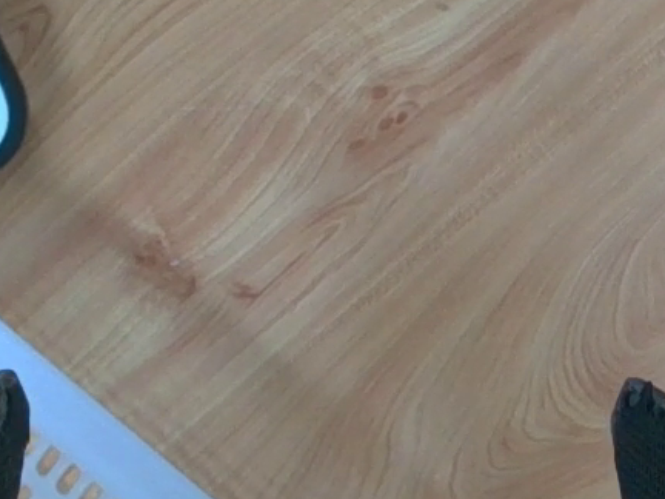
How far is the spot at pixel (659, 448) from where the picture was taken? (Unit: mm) It's roughly 127 mm from the lens.
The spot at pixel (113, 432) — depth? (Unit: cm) I'd say 22.1 cm.
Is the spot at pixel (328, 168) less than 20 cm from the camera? Nope
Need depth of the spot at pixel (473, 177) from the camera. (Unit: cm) Maybe 31.8 cm.
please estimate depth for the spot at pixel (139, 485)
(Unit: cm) The spot at pixel (139, 485) sits about 21.7 cm away.
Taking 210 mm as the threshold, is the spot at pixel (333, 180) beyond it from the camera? Yep
